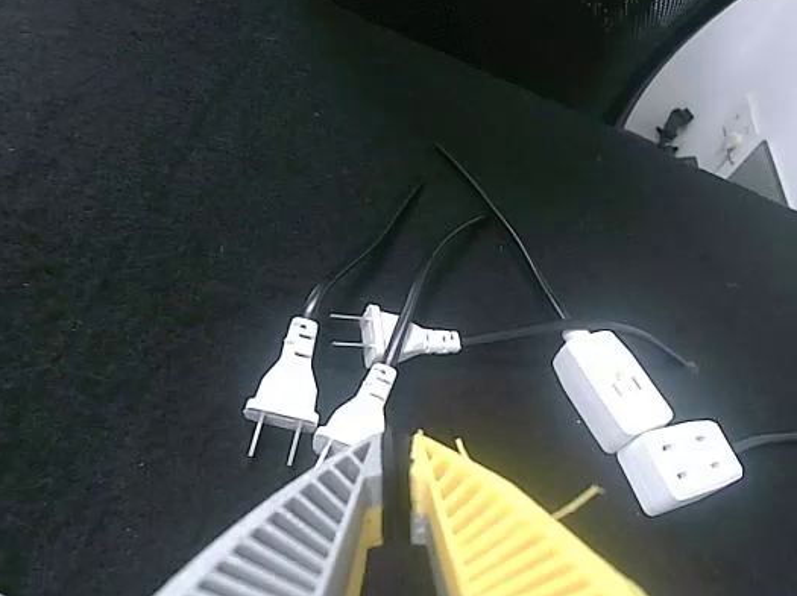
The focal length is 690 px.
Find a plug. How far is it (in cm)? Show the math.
Location: (674, 464)
Endpoints: (662, 428), (697, 498)
Size in the image = sqrt((697 - 662)^2 + (498 - 428)^2) = 78 px
Actual size ≈ 2.9 cm
Depth = focal length * actual size / size in the image = 690 * 2.9 / 78 = 25.7 cm
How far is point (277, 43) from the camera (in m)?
0.362
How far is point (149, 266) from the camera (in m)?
0.254
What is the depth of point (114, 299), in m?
0.241
